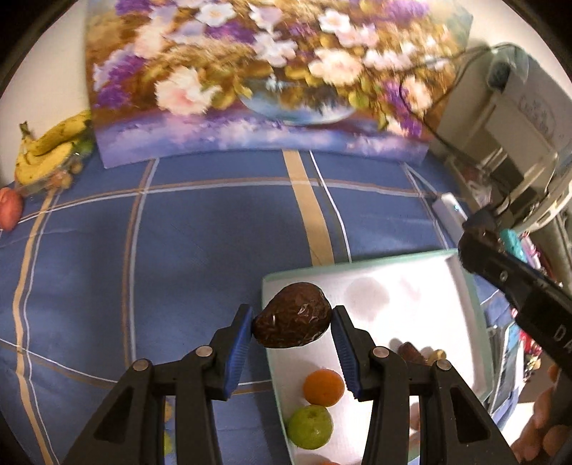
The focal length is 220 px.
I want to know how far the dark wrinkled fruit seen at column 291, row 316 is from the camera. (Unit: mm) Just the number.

106

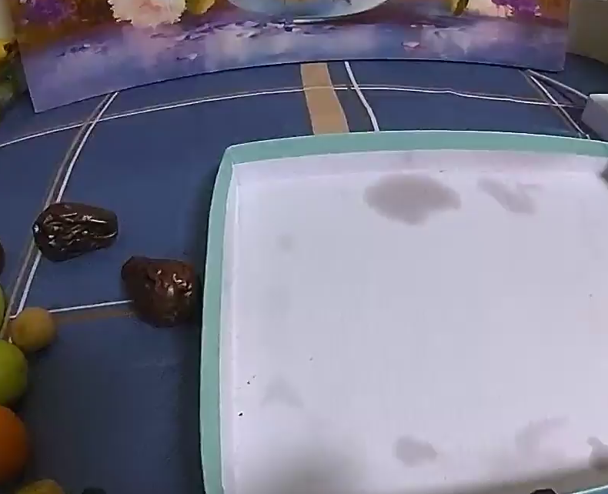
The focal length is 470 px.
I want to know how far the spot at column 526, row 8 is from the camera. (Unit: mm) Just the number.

420

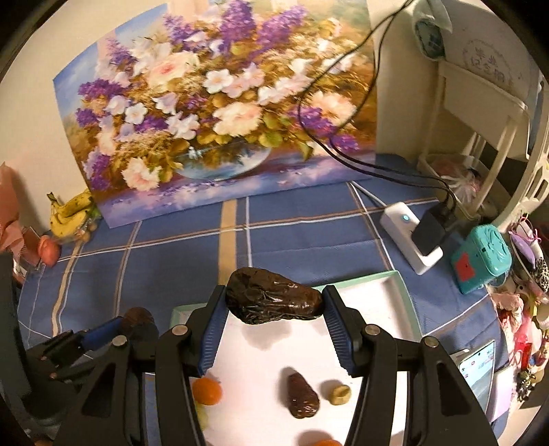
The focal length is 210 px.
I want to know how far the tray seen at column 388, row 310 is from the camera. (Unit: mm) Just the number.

225

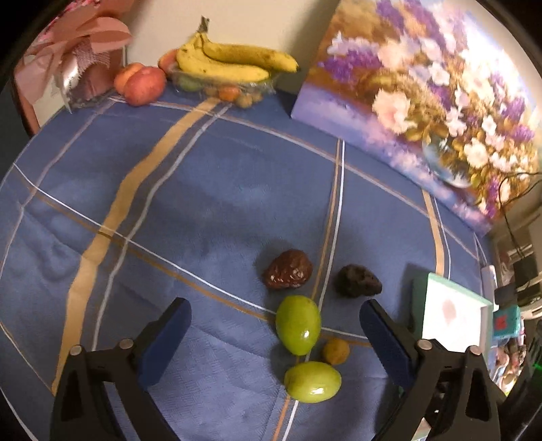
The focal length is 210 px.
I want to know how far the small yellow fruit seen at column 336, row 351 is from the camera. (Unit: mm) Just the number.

160

